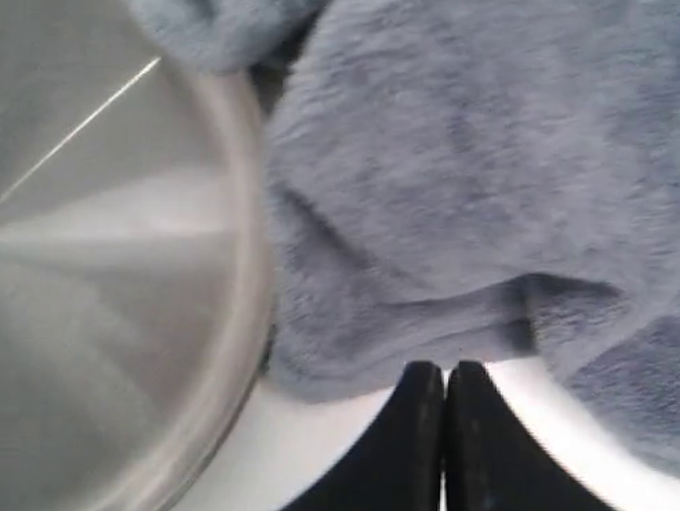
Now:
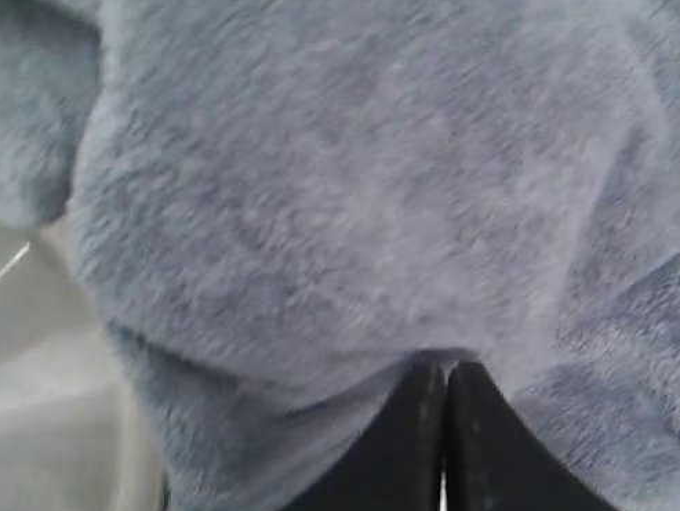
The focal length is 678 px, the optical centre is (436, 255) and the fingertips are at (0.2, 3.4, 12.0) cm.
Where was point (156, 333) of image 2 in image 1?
[328, 206]
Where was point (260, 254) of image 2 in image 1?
[462, 157]
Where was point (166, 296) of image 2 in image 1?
[357, 174]
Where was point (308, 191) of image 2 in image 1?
[531, 105]
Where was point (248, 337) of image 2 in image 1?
[414, 230]
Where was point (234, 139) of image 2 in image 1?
[486, 40]
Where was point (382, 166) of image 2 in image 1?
[603, 94]
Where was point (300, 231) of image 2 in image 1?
[511, 143]
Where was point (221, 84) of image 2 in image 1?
out of view
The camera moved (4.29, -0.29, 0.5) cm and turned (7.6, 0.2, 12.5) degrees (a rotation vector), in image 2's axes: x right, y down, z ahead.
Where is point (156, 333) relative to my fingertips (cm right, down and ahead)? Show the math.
Same point in image 1: (328, 206)
Lens distortion: small
Without the rotation = (328, 206) rotated by (-7.6, -0.2, -12.5) degrees = (327, 320)
Disparity in x = 327 - 156 = 171 px
Pixels from centre = 327 - 436 = -109 px
Depth = (focal length * move right - pixels from centre * move ahead) / disparity = (678 * 4.29 - (-109) * 0.5) / 171 = (2908.62 - (-54.5)) / 171 = 2963.12 / 171 = 17.3 cm
Right of the camera = (x - centre x) * depth / focal length = (156 - 436) * 17.3 / 678 = -7.1 cm
Down from the camera = (y - centre y) * depth / focal length = (333 - 255) * 17.3 / 678 = 2.0 cm
From the fingertips = (right, down, depth) - fingertips = (-7.1, 2.0, 17.3) - (0.2, 3.4, 12.0) = (-7.3, -1.4, 5.3) cm
Would closing now pinch that exact spot? no
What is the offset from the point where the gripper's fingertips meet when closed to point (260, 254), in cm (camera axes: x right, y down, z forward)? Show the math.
Same point in image 1: (462, 157)
Lens distortion: small
Without the rotation = (462, 157) rotated by (-7.6, -0.2, -12.5) degrees = (448, 244)
Disparity in x = 448 - 260 = 188 px
Pixels from centre = 448 - 436 = 12 px
Depth = (focal length * move right - pixels from centre * move ahead) / disparity = (678 * 4.29 - 12 * 0.5) / 188 = (2908.62 - 6) / 188 = 2902.62 / 188 = 15.4 cm
Right of the camera = (x - centre x) * depth / focal length = (260 - 436) * 15.4 / 678 = -4.0 cm
Down from the camera = (y - centre y) * depth / focal length = (254 - 255) * 15.4 / 678 = 0.0 cm
From the fingertips = (right, down, depth) - fingertips = (-4.0, 0.0, 15.4) - (0.2, 3.4, 12.0) = (-4.2, -3.4, 3.4) cm
Would closing now pinch that exact spot? no
